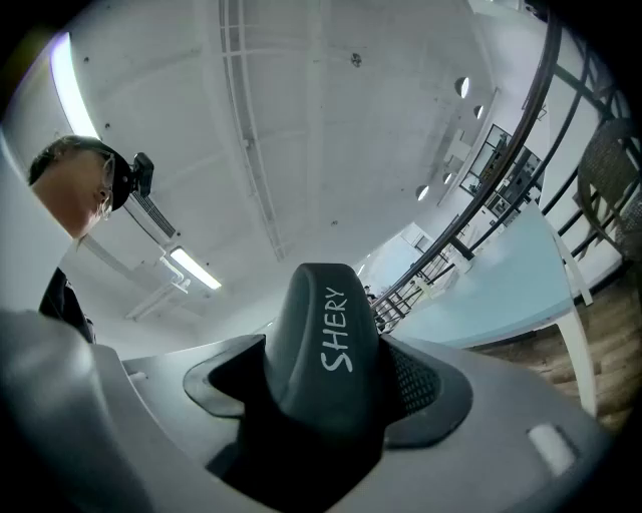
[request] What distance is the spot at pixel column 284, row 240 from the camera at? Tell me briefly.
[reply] It's 3.76 m away.
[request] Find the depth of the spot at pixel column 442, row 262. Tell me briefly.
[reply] Somewhere near 4.79 m.
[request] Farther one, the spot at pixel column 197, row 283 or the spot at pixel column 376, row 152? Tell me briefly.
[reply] I think the spot at pixel column 376, row 152.
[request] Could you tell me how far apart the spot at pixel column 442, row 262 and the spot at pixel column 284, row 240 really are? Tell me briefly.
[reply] Estimated: 5.60 m.
